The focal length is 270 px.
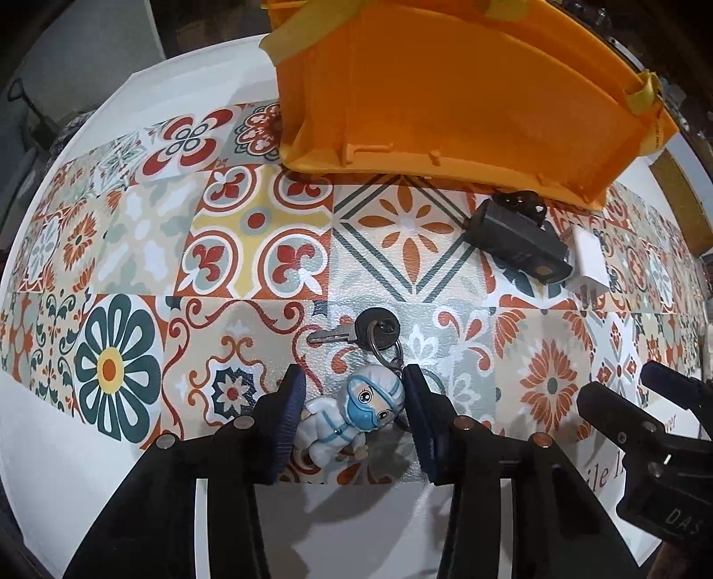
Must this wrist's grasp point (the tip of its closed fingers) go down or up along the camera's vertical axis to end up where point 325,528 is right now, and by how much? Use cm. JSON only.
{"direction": "down", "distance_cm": 8.0}

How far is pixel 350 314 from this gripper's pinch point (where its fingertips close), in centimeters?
3.0

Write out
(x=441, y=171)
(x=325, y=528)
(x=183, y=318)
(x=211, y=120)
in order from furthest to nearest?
(x=211, y=120)
(x=441, y=171)
(x=183, y=318)
(x=325, y=528)

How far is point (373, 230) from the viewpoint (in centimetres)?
15.6

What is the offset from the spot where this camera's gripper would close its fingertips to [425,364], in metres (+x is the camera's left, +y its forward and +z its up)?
(-0.037, 0.003, 0.004)

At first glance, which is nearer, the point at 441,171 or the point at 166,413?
the point at 166,413

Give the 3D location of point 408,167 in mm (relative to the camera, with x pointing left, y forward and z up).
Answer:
(-35, 155, 86)

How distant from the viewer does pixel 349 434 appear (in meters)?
0.104

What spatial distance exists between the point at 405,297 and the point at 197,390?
4.78 inches

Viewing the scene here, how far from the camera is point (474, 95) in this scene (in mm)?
107

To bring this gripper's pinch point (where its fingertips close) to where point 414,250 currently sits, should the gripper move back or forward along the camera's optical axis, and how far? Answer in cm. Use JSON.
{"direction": "forward", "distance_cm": 2.3}

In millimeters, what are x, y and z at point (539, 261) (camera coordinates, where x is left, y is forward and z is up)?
(-111, 136, 25)

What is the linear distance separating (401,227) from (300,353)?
93 mm

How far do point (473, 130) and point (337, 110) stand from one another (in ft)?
0.279

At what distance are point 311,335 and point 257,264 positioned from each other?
51mm

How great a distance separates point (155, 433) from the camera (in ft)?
0.363

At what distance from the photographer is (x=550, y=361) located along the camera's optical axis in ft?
0.451

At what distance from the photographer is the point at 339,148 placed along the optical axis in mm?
152

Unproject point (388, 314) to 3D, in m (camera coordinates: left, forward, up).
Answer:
(-0.018, 0.136, -0.006)

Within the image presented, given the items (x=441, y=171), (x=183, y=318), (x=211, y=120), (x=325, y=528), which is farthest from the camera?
(x=211, y=120)

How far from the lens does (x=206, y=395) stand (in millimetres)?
121

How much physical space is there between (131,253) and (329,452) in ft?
0.588

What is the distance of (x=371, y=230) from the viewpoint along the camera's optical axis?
6.13 inches

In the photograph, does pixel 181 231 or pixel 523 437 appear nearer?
pixel 523 437

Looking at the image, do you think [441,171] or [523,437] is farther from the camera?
[441,171]

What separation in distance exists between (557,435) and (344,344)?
14.8cm

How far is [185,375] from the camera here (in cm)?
12.3
